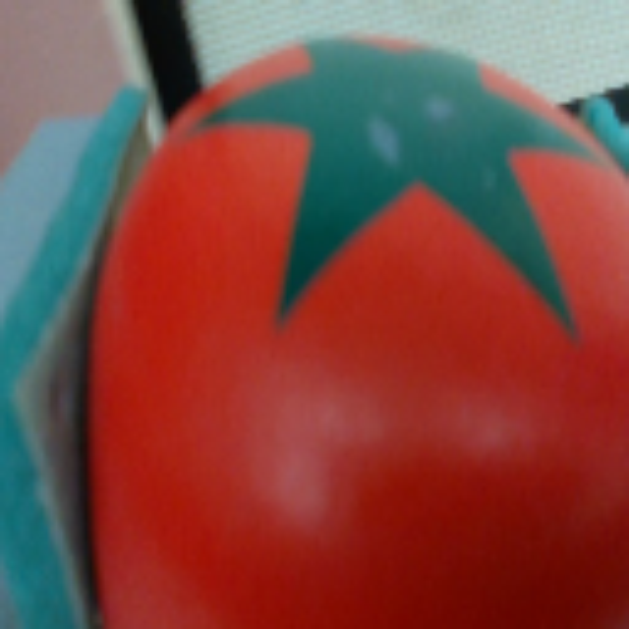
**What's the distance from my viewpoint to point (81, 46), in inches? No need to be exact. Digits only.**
6

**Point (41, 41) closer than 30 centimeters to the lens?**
Yes.

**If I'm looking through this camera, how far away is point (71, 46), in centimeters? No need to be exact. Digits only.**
16

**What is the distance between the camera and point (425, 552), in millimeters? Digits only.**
43

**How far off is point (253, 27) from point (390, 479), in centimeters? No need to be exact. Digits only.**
15

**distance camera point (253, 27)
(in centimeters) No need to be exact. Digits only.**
17

